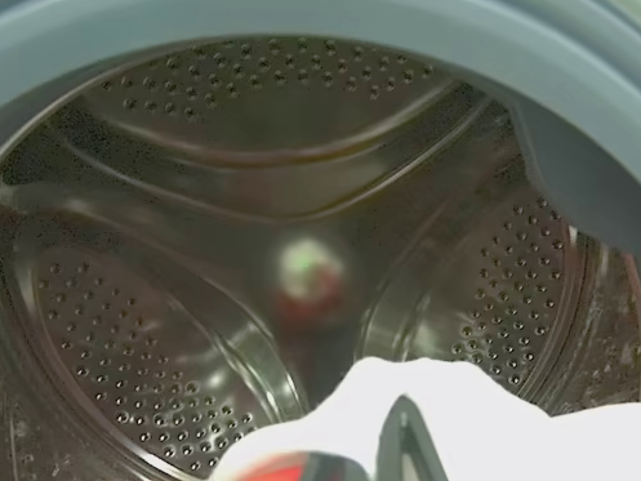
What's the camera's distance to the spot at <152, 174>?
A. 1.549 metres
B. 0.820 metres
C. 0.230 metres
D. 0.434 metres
D.
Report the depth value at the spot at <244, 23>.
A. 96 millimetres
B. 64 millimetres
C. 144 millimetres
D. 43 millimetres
C.
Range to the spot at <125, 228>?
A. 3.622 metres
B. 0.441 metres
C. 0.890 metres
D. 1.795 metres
B.
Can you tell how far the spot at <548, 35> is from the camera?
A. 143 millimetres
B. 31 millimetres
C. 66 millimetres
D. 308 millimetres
A.
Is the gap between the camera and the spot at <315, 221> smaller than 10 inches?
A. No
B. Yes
A.
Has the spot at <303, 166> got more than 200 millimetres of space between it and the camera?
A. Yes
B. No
A.
